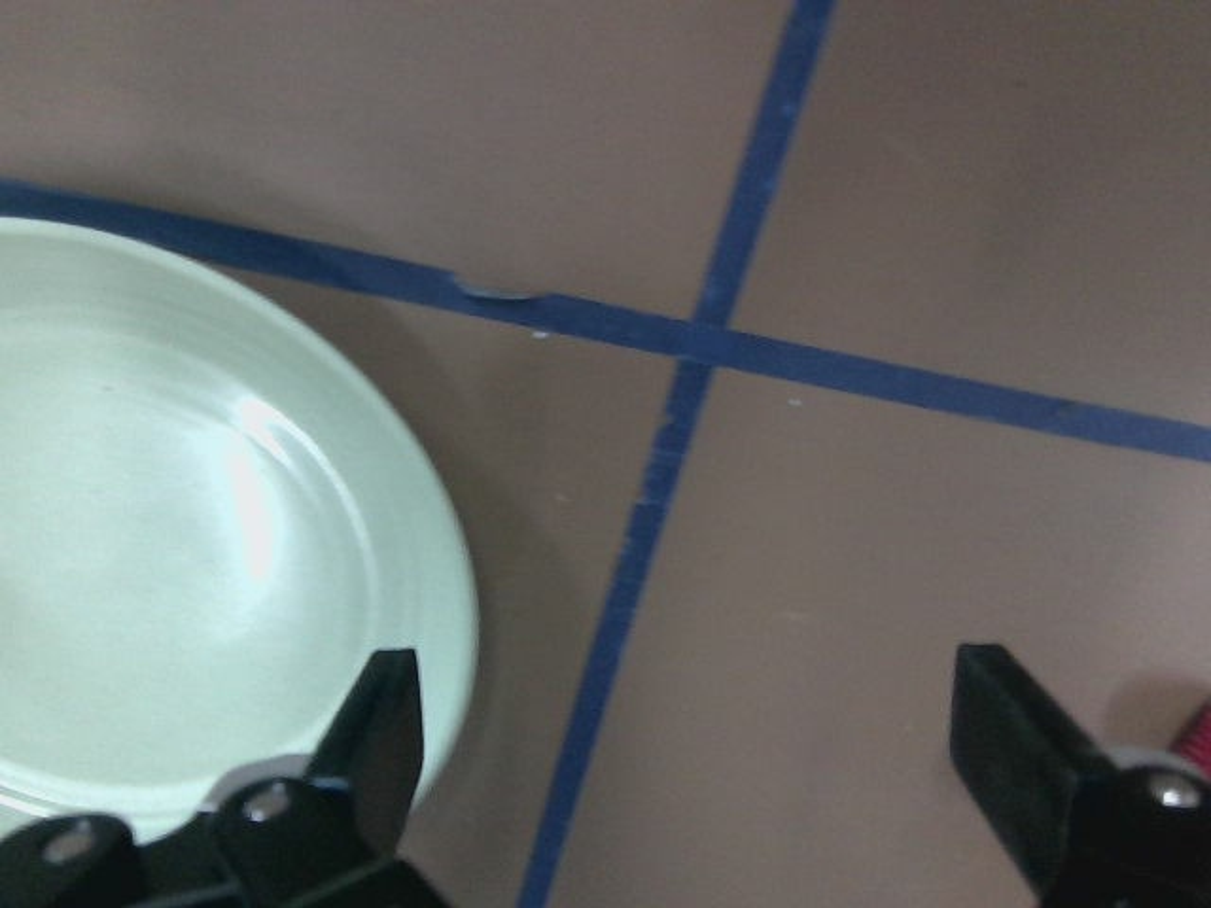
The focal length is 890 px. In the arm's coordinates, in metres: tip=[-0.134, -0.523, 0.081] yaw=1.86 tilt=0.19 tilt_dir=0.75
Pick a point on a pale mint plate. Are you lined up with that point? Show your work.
Pale mint plate: pixel (229, 524)
Where the gripper would land: (644, 485)
Offset right in the image ≈ -0.107 m
Offset up in the image ≈ -0.004 m
Image right, in the arm's axes = (cos(yaw), sin(yaw)) = (cos(1.86), sin(1.86)) = (-0.285, 0.958)
Image up, in the arm's axes = (-sin(yaw), cos(yaw)) = (-0.958, -0.285)
Move = offset right * image right + offset up * image up = -0.107 * (-0.285, 0.958) + (-0.004) * (-0.958, -0.285) = (0.034, -0.101) m
New position = tip + move = (-0.134, -0.523) + (0.034, -0.101) = (-0.100, -0.624) m
Length of the move = sqrt(0.034^2 + (-0.101)^2) = 0.107 m
Lined up (within 0.02 m)? 0.107 >= 0.02, so no
